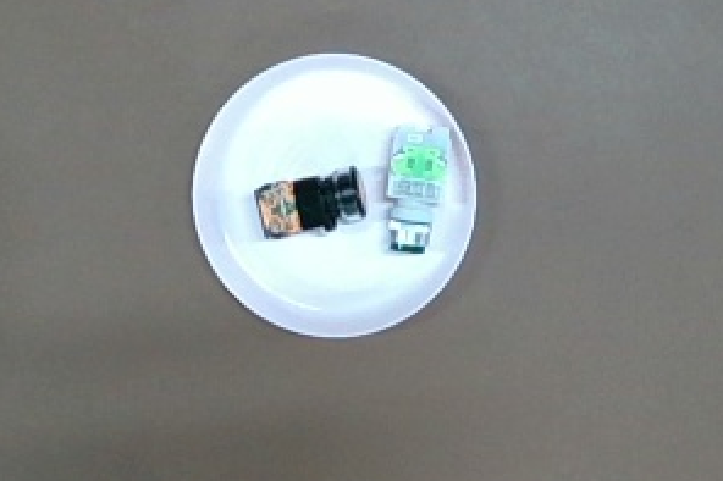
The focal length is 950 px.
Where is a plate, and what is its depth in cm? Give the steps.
Pixel: (318, 115)
Opposite edges: (194, 195), (475, 195)
Size in the image = 475 - 194 = 281 px
True size: about 18.3 cm
Distance from the camera = focal length * true size / size in the image = 950 * 18.3 / 281 = 61.9 cm
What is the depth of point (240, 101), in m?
0.612
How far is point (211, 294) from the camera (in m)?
0.639
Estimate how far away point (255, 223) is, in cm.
62.9
